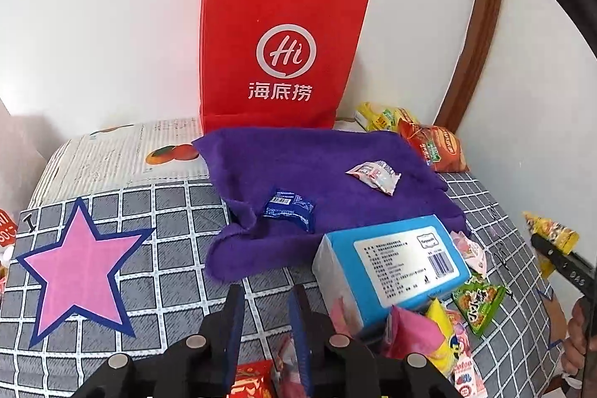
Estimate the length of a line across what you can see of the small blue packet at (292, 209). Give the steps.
Physical span ≈ 5.3 cm
Opposite edges: (268, 201), (313, 216)
Apparent span = sqrt((313 - 268)^2 + (216 - 201)^2) = 47 px
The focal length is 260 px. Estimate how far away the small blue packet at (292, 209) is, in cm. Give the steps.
Distance = focal length * physical span / apparent span = 260 * 5.3 / 47 = 29.3 cm
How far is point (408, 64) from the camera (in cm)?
45.5
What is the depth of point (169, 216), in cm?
27.5
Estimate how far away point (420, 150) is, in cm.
39.4
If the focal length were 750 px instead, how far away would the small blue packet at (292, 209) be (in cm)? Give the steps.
Distance = focal length * physical span / apparent span = 750 * 5.3 / 47 = 84.6 cm
